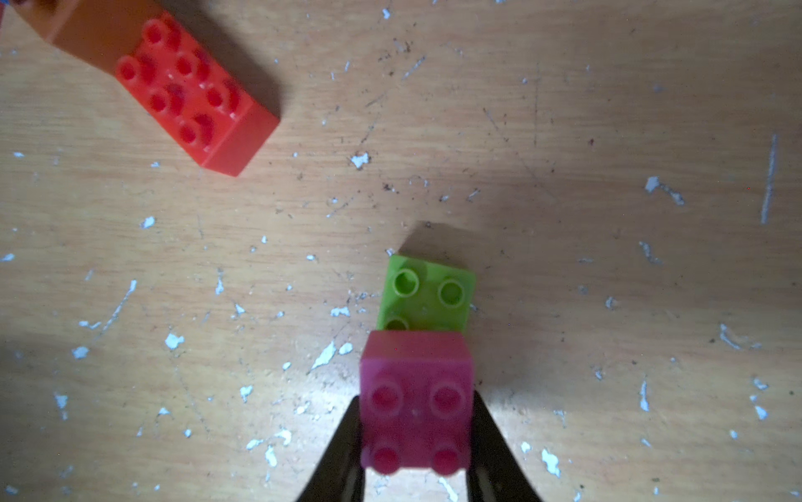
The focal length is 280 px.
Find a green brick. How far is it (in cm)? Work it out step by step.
Pixel: (427, 297)
Edges: (384, 291), (469, 309)
Size in the image = sqrt((469 - 384)^2 + (309 - 291)^2) = 87 px
Physical size: about 3.1 cm
Depth = focal length * physical size / size in the image = 280 * 3.1 / 87 = 10.0 cm
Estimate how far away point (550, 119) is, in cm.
11.4
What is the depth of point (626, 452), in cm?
11.5
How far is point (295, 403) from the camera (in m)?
0.127
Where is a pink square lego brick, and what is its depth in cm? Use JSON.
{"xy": [416, 367], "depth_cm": 7.7}
